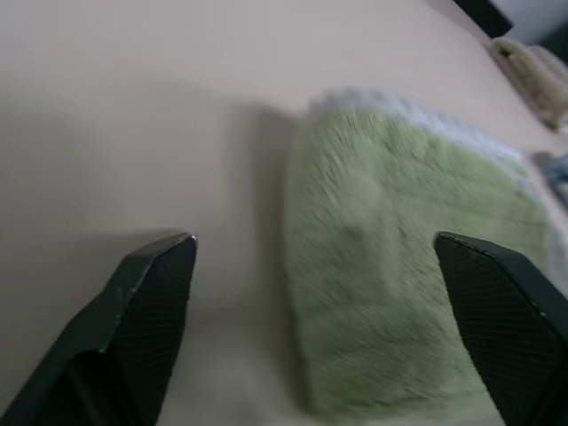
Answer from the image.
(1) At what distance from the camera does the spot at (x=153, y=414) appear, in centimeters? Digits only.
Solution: 7.0
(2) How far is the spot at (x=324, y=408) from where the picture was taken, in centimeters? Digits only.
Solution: 9.6
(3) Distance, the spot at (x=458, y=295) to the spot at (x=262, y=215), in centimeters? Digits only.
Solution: 6.4
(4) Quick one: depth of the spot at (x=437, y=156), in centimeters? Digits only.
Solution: 14.0
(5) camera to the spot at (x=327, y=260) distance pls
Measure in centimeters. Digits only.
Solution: 10.6
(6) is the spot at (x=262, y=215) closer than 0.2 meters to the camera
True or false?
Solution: true
